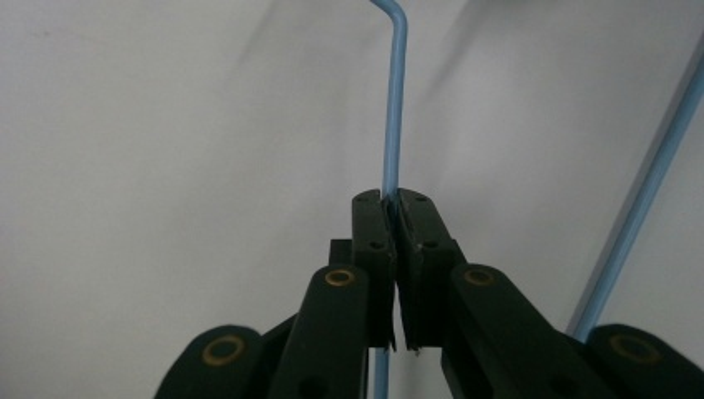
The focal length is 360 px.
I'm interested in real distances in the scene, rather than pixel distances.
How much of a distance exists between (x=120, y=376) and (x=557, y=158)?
199 mm

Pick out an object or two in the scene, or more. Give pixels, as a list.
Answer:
- blue wire (397, 100)

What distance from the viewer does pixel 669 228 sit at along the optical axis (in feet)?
0.38

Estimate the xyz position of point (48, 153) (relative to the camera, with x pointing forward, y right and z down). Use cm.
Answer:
(18.6, -15.7, -2.3)

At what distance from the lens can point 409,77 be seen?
14.3 centimetres

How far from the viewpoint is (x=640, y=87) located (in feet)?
0.40

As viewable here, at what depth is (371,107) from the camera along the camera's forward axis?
0.477 ft

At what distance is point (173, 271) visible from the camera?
0.517 ft

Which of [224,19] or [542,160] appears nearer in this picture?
[542,160]

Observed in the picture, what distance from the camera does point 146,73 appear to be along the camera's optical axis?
0.582ft

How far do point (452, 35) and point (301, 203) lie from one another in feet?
0.29

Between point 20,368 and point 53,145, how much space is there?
4.31 inches

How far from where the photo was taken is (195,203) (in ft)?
0.52

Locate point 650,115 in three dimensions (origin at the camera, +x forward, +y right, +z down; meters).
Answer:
(0.120, 0.101, -0.028)

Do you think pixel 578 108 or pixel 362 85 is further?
pixel 362 85

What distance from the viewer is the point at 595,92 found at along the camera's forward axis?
0.412ft

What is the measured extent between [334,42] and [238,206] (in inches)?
3.22

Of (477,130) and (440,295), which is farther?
(477,130)
